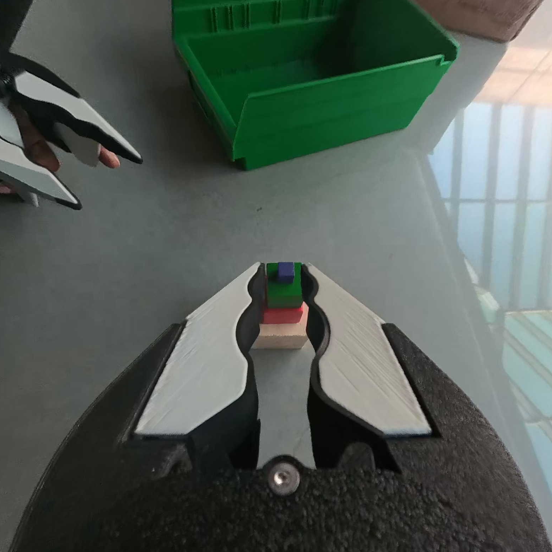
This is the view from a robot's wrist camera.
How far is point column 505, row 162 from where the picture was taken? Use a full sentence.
The z-distance from the camera to point column 505, row 162 is 42.2 cm.
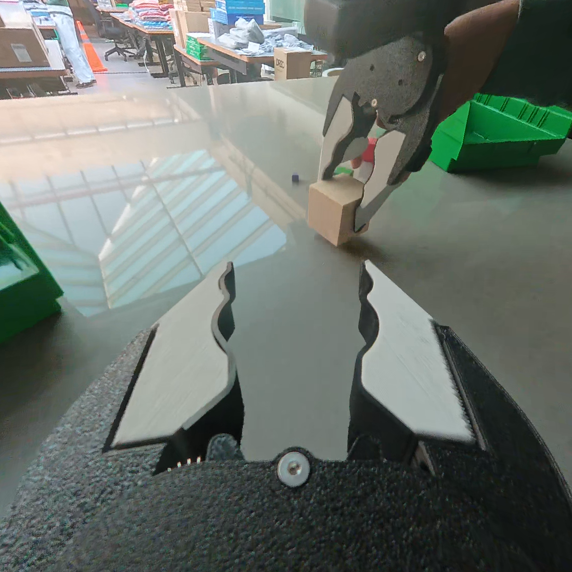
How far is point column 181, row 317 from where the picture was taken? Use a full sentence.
The z-distance from the camera to point column 181, row 317 is 9.7 cm.
